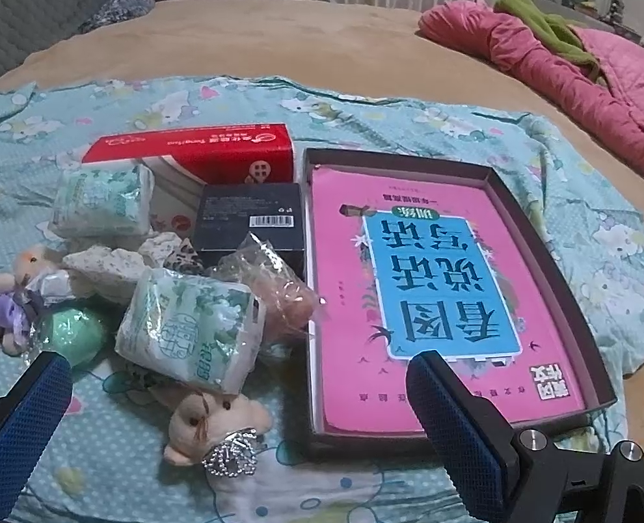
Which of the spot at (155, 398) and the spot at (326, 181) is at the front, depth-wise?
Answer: the spot at (155, 398)
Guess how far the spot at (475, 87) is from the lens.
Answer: 760 mm
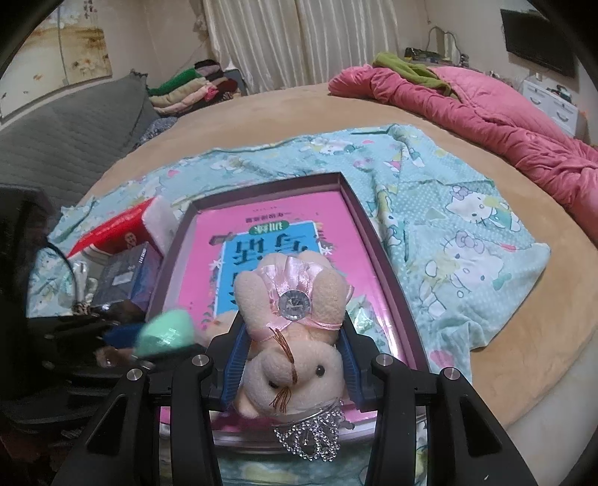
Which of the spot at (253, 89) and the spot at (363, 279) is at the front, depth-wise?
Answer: the spot at (363, 279)
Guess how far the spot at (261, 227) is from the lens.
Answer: 283 mm
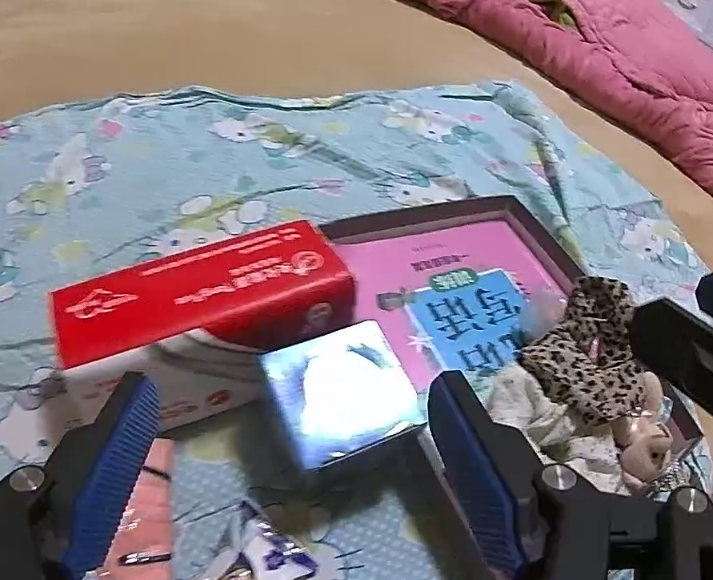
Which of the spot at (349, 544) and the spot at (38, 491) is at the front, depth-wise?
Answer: the spot at (38, 491)
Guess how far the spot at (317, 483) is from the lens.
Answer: 270 mm
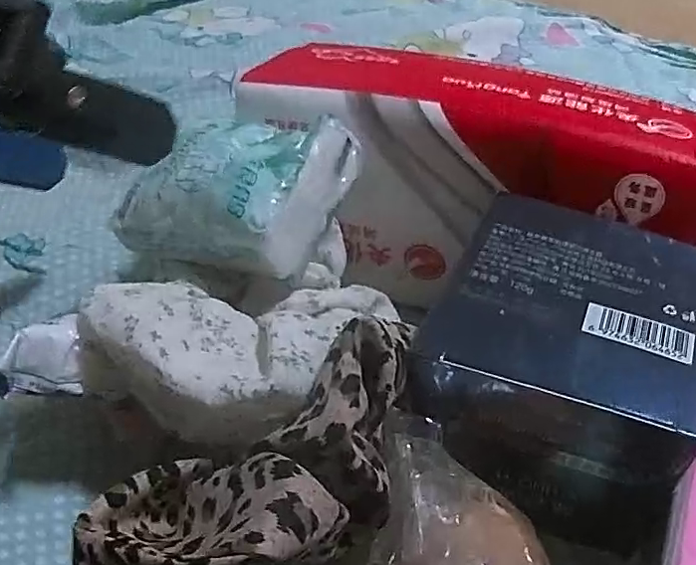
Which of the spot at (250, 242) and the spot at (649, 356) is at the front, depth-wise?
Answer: the spot at (649, 356)
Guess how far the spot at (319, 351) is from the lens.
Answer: 151 mm
